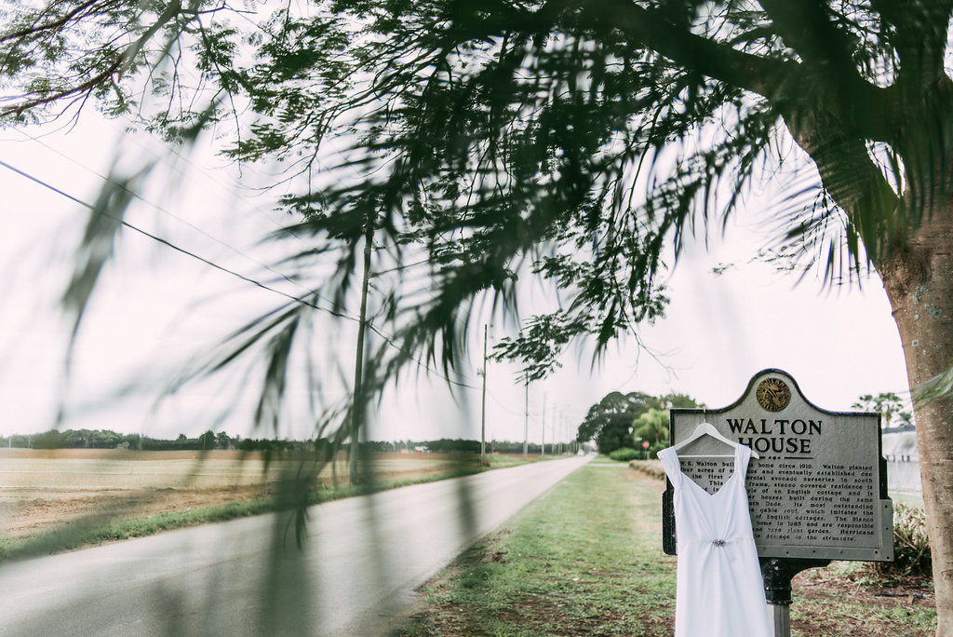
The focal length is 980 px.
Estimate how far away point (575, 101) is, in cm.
204.7
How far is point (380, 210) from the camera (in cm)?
197.7
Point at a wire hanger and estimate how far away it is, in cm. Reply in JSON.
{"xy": [712, 433], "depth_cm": 460.5}
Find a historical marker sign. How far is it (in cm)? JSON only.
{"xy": [795, 472], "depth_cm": 466.4}
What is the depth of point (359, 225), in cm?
196.4
